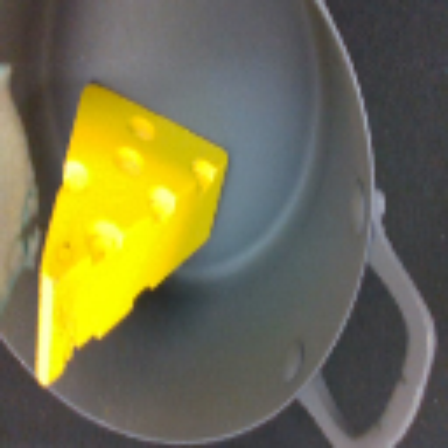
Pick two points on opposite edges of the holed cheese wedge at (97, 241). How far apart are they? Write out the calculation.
Real size: about 4.7 cm
Edge pixels: (51, 230), (180, 262)
Apparent size = sqrt((180 - 51)^2 + (262 - 230)^2) = 133 px
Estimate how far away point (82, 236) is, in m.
0.126
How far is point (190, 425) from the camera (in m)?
0.148
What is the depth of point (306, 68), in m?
0.151
